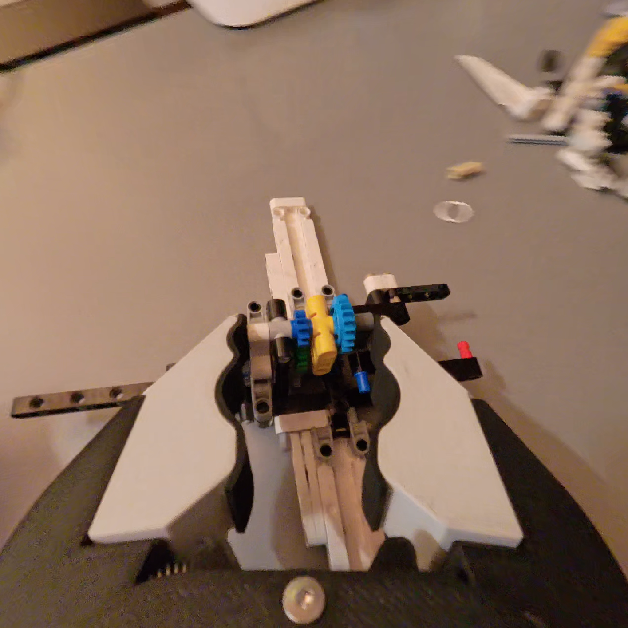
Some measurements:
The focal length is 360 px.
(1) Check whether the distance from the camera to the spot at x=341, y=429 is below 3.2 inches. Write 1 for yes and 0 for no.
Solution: 0
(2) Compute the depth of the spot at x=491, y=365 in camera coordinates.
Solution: approx. 7.2 inches
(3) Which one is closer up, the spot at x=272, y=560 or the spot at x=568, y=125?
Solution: the spot at x=272, y=560
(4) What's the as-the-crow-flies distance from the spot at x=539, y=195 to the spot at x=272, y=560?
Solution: approx. 10.3 inches
